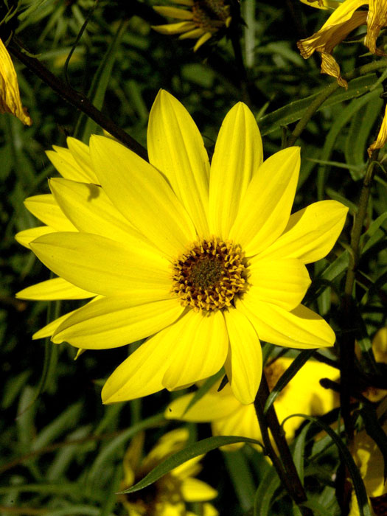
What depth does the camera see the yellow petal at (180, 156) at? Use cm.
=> About 22.1 cm from the camera.
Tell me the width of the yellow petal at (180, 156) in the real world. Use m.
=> Maybe 0.014 m.
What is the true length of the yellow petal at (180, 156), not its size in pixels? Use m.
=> 0.037 m, roughly.
